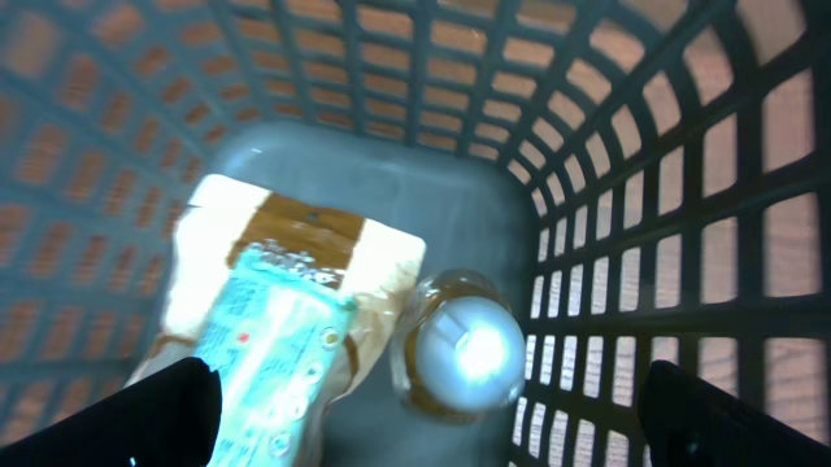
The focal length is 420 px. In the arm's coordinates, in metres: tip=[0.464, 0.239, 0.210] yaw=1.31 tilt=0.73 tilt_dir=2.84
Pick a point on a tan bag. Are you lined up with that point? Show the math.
Tan bag: pixel (305, 240)
Where the gripper would land if lowered vertically: (408, 375)
Offset right in the image ≈ -0.064 m
Offset up in the image ≈ 0.075 m
Image right, in the arm's axes = (cos(yaw), sin(yaw)) = (cos(1.31), sin(1.31)) = (0.258, 0.966)
Image up, in the arm's axes = (-sin(yaw), cos(yaw)) = (-0.966, 0.258)
Move = offset right * image right + offset up * image up = -0.064 * (0.258, 0.966) + 0.075 * (-0.966, 0.258) = (-0.089, -0.042) m
Goal = tip + move = (0.464, 0.239) + (-0.089, -0.042) = (0.375, 0.197) m
Distance to move = sqrt((-0.089)^2 + (-0.042)^2) = 0.098 m
Lined up (within 0.02 m)? 0.098 >= 0.02, so no
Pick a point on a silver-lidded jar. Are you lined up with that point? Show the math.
Silver-lidded jar: pixel (464, 350)
Where the gripper would land if lowered vertically: (408, 375)
Offset right in the image ≈ 0.015 m
Offset up in the image ≈ 0.007 m
Image right, in the arm's axes = (cos(yaw), sin(yaw)) = (cos(1.31), sin(1.31)) = (0.258, 0.966)
Image up, in the arm's axes = (-sin(yaw), cos(yaw)) = (-0.966, 0.258)
Move = offset right * image right + offset up * image up = 0.015 * (0.258, 0.966) + 0.007 * (-0.966, 0.258) = (-0.003, 0.016) m
Goal = tip + move = (0.464, 0.239) + (-0.003, 0.016) = (0.461, 0.255) m
Distance to move = sqrt((-0.003)^2 + 0.016^2) = 0.016 m
Lined up (within 0.02 m)? 0.016 < 0.02, so yes
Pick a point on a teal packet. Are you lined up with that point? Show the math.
Teal packet: pixel (272, 357)
Where the gripper would land if lowered vertically: (408, 375)
Offset right in the image ≈ -0.070 m
Offset up in the image ≈ 0.003 m
Image right, in the arm's axes = (cos(yaw), sin(yaw)) = (cos(1.31), sin(1.31)) = (0.258, 0.966)
Image up, in the arm's axes = (-sin(yaw), cos(yaw)) = (-0.966, 0.258)
Move = offset right * image right + offset up * image up = -0.070 * (0.258, 0.966) + 0.003 * (-0.966, 0.258) = (-0.021, -0.067) m
Goal = tip + move = (0.464, 0.239) + (-0.021, -0.067) = (0.443, 0.172) m
Distance to move = sqrt((-0.021)^2 + (-0.067)^2) = 0.070 m
Lined up (within 0.02 m)? 0.070 >= 0.02, so no
